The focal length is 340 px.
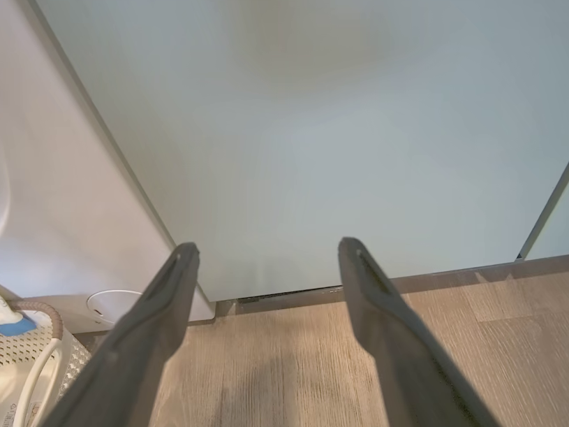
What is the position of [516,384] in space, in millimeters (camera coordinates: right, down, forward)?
(291, 215, 432)

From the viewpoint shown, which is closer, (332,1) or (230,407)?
(332,1)

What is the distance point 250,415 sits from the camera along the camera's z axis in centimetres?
44.5

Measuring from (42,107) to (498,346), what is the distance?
58.1 cm

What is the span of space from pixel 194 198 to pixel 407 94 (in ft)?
0.686

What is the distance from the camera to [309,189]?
33.2cm

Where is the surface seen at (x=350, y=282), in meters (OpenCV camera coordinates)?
(0.018, 0.019, 0.093)

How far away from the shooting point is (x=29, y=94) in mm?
242

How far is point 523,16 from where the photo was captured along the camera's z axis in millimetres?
232

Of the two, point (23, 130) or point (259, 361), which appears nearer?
point (23, 130)

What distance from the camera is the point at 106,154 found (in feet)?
0.935

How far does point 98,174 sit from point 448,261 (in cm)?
41.6

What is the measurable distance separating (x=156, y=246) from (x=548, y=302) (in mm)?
543

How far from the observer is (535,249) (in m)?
0.439

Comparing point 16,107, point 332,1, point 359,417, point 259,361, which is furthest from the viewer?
point 259,361

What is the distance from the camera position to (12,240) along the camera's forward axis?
14.05 inches

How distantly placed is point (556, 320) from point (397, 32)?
0.472 metres

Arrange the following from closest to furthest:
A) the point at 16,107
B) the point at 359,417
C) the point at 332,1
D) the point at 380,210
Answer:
the point at 332,1 < the point at 16,107 < the point at 380,210 < the point at 359,417

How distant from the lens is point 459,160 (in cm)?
32.2

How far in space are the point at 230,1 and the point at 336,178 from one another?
0.175 meters

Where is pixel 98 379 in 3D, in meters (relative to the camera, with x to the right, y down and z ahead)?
(-0.034, 0.031, 0.061)

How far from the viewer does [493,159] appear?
1.064ft
